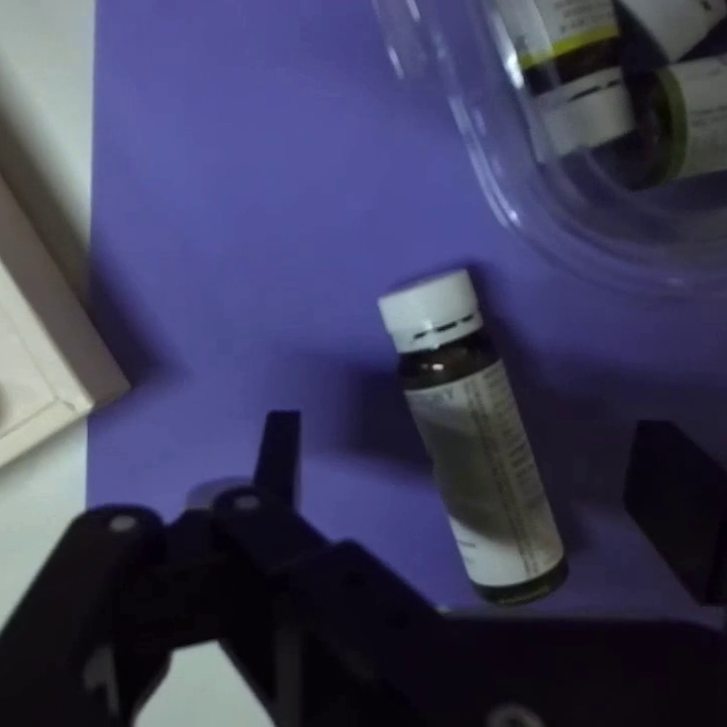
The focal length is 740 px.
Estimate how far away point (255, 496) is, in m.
0.121
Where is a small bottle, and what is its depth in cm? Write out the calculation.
Position in the image: (492, 475)
Endpoints: (420, 282), (531, 600)
Size in pixels = sqrt((531 - 420)^2 + (600 - 282)^2) = 337 px
Real size ≈ 7.9 cm
Distance = focal length * real size / size in pixels = 740 * 7.9 / 337 = 17.3 cm
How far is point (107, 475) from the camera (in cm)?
20.0
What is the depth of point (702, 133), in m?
0.151
